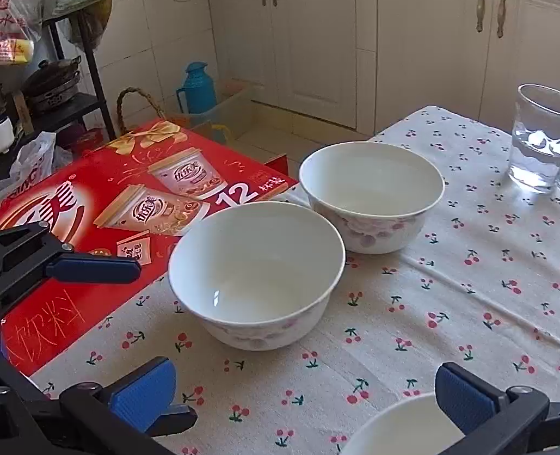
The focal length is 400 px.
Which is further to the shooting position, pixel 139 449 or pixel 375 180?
pixel 375 180

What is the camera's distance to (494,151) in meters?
0.431

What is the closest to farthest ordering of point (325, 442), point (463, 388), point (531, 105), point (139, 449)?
point (139, 449) < point (463, 388) < point (325, 442) < point (531, 105)

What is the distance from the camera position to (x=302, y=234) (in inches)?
10.95

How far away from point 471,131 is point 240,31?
4.661ft

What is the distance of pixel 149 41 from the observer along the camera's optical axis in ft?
5.005

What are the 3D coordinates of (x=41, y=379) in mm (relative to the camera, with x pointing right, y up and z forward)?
(-177, -105, 245)

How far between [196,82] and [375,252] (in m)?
1.439

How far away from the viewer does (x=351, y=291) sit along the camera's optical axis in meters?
0.284

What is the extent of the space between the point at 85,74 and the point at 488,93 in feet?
4.429

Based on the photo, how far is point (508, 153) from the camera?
1.409 feet

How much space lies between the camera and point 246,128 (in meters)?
1.757

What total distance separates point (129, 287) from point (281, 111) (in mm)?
1467

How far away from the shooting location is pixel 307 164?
322 millimetres

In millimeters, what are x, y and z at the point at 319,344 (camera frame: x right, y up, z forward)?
(25, -76, 255)

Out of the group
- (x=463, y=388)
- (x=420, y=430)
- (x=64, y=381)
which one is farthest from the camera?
(x=64, y=381)

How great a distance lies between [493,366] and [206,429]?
0.185 m

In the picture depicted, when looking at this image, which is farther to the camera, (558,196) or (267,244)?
(558,196)

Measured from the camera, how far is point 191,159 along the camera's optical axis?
0.516m

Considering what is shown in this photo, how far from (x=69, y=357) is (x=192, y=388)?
0.104 m

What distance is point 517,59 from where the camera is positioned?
36.01 inches

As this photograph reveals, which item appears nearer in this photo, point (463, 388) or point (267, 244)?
point (463, 388)

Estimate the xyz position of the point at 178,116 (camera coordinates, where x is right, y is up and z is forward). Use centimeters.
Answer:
(-39.9, 43.9, 151.8)
